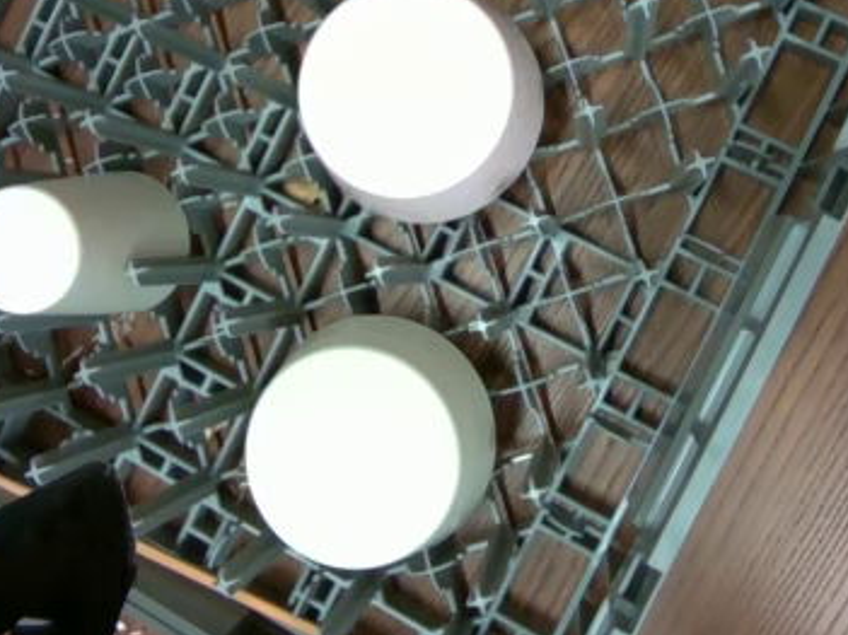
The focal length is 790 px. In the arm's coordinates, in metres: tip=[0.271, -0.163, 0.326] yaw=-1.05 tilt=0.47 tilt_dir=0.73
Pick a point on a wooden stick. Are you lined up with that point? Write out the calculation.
Wooden stick: at (160, 558)
Going straight down, the gripper lands at: (564, 304)
Offset right in the picture ~ -0.214 m
Offset up in the picture ~ -0.139 m
Picture right, in the arm's axes = (cos(yaw), sin(yaw)) = (cos(-1.05), sin(-1.05)) = (0.498, -0.867)
Picture up, in the arm's axes = (-sin(yaw), cos(yaw)) = (0.867, 0.498)
Move = offset right * picture right + offset up * picture up = -0.214 * (0.498, -0.867) + (-0.139) * (0.867, 0.498) = (-0.227, 0.116) m
Goal = tip + move = (0.271, -0.163) + (-0.227, 0.116) = (0.044, -0.047) m
Length of the move = sqrt((-0.227)**2 + 0.116**2) = 0.255 m
Lined up (within 0.02 m)? 0.255 >= 0.02, so no
